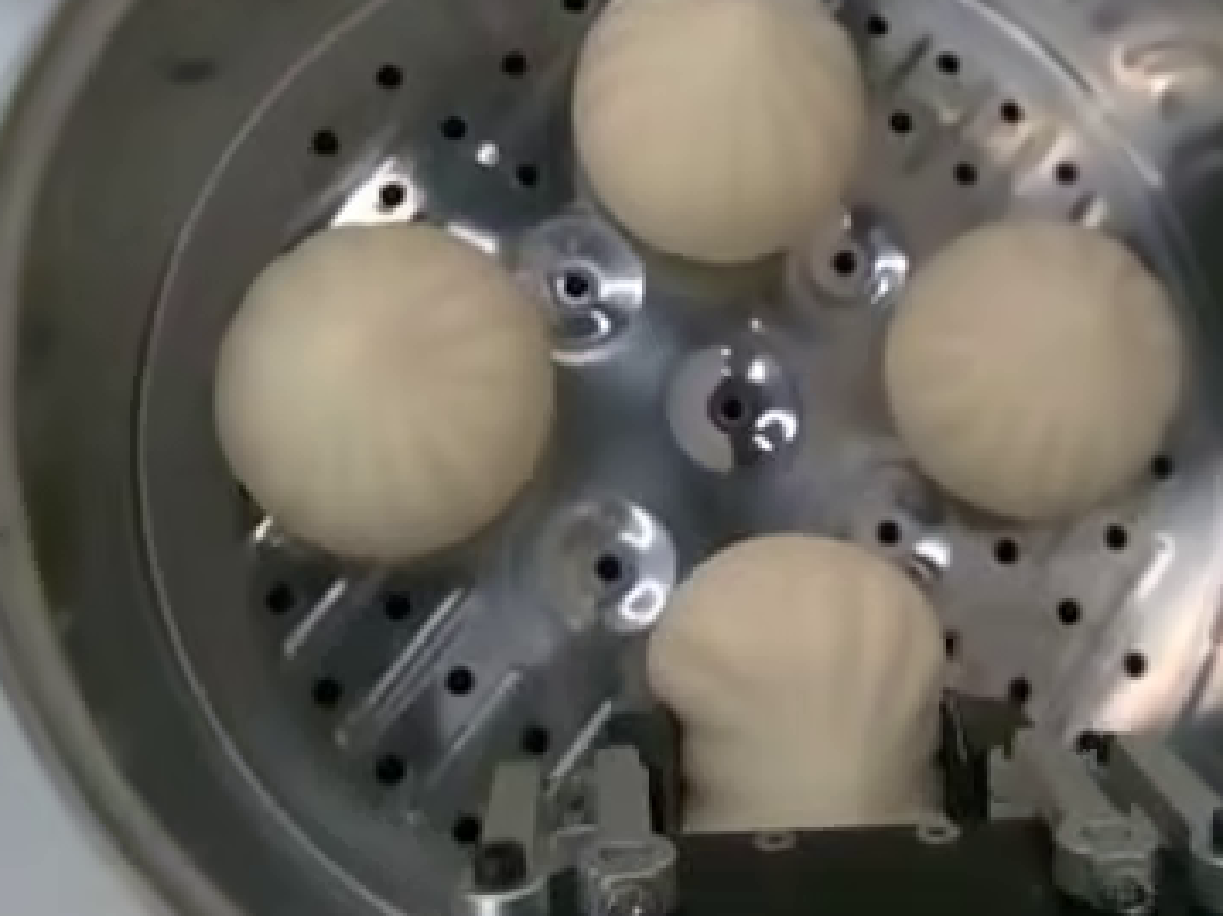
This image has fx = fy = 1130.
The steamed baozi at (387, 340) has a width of 7.2 cm.
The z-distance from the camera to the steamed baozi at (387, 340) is 23.5 cm.
